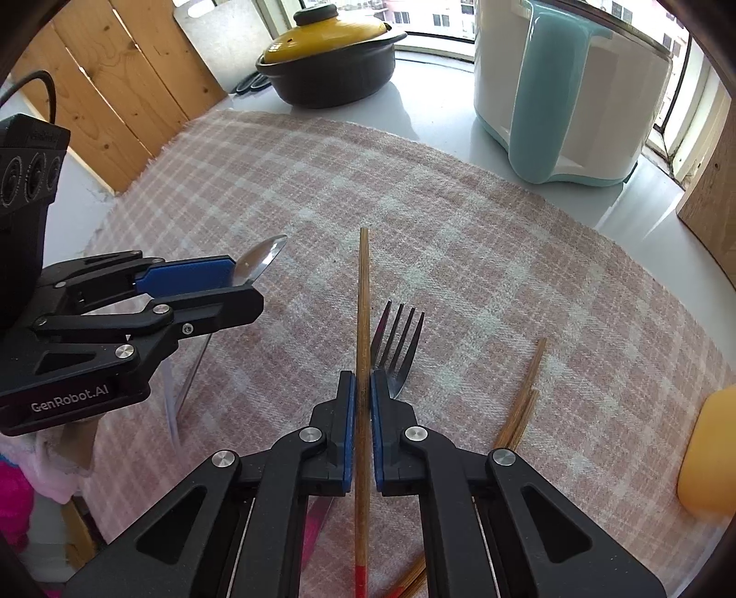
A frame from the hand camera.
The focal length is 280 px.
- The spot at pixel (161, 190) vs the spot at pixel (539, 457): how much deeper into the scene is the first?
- 16.6 cm
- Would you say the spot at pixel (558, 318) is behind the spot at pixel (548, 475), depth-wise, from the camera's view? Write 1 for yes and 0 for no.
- 1
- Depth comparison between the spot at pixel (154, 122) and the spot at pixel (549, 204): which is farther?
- the spot at pixel (154, 122)
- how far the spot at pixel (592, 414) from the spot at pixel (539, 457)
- 4.2 cm
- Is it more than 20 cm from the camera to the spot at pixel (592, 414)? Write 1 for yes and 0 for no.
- 0
